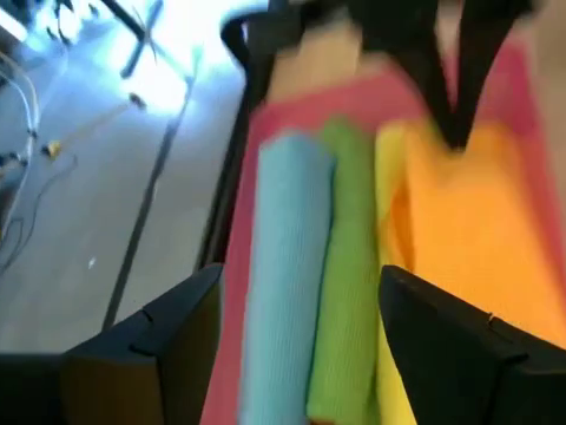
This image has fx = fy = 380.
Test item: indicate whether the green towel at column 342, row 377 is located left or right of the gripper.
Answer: Right, judging by the image.
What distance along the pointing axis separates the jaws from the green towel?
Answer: 2.8 in ahead.
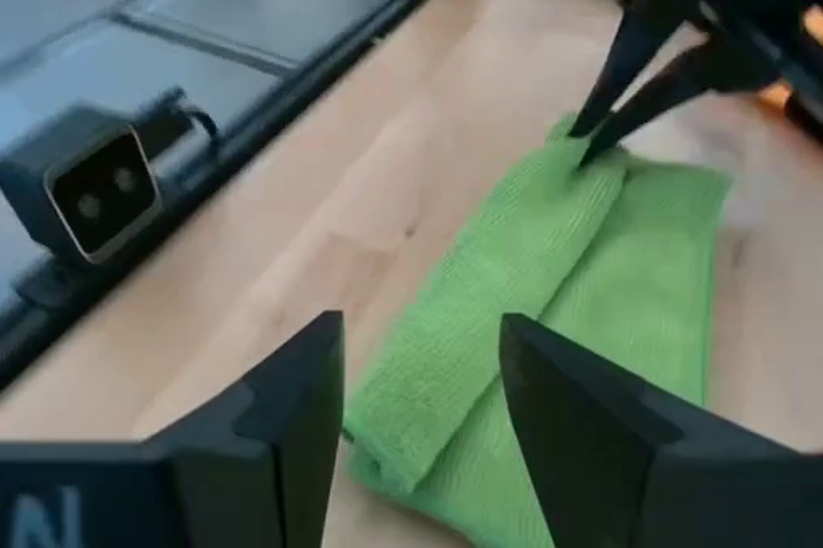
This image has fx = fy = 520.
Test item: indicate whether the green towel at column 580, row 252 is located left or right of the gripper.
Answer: Right, judging by the image.
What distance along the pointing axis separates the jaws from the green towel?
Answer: 4.6 in ahead.
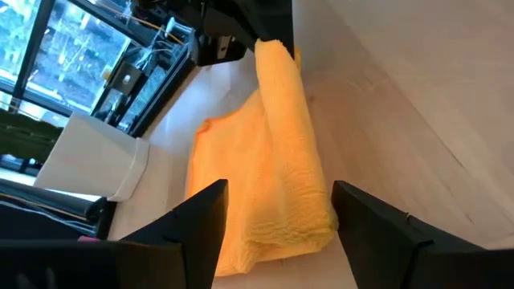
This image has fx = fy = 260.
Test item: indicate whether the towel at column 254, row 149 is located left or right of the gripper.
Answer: Left, judging by the image.
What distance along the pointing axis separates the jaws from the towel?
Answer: 3.8 in ahead.
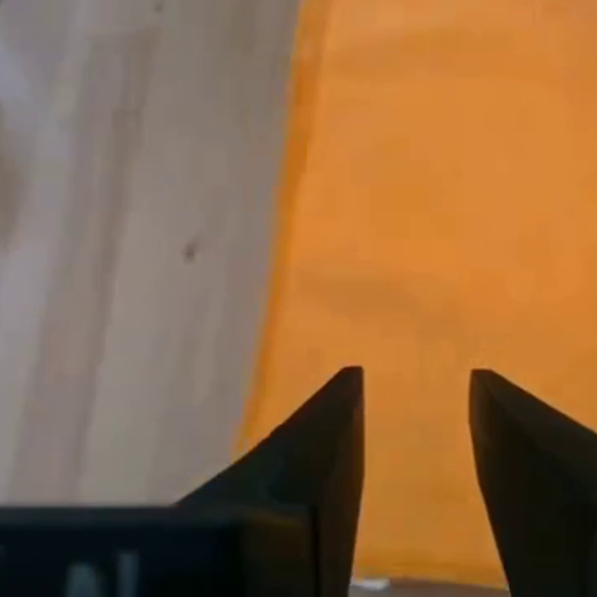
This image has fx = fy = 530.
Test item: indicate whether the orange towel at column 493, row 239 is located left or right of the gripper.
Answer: Right, judging by the image.
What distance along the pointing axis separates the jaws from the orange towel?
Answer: 3.5 in ahead.
